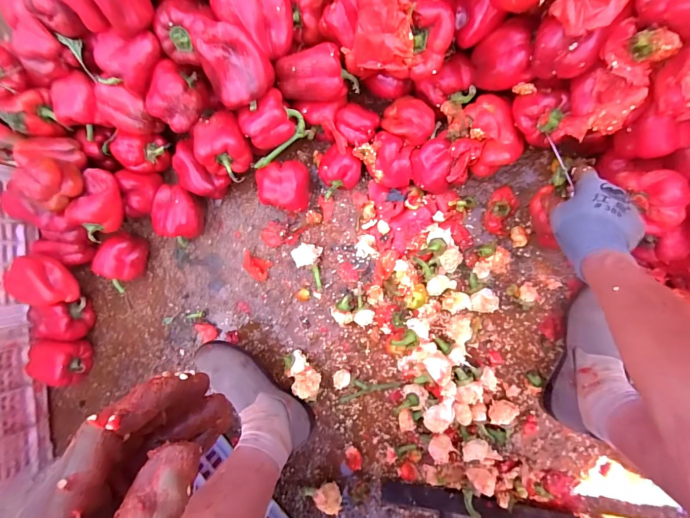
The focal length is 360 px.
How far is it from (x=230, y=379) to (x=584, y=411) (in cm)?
52.0

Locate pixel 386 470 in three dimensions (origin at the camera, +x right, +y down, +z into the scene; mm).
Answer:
(74, 372, 626)

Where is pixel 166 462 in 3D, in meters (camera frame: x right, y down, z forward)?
(-0.085, 0.096, 0.168)

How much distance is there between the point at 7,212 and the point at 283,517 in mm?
736

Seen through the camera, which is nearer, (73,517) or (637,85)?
(73,517)

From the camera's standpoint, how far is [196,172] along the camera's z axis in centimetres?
57.2

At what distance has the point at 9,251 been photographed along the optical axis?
64.3 centimetres

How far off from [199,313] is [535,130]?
62.5 cm

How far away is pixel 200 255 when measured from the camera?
2.186 ft

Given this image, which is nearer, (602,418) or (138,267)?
(602,418)

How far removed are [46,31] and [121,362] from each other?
0.565 meters

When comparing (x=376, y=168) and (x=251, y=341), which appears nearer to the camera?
(x=376, y=168)

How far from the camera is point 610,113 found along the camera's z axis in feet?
1.319

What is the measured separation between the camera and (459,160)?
0.512 metres

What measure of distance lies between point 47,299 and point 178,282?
21.0 cm

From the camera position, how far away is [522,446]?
586 millimetres

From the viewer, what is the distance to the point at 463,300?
1.855 ft

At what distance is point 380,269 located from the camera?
59.4 centimetres

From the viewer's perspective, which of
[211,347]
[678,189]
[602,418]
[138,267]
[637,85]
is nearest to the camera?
[637,85]

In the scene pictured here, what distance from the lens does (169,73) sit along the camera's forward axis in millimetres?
491

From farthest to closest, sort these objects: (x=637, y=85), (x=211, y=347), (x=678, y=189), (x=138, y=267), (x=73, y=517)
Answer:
1. (x=138, y=267)
2. (x=211, y=347)
3. (x=678, y=189)
4. (x=637, y=85)
5. (x=73, y=517)

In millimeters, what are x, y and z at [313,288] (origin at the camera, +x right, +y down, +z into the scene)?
(-55, 52, 629)

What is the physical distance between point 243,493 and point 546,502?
483 mm
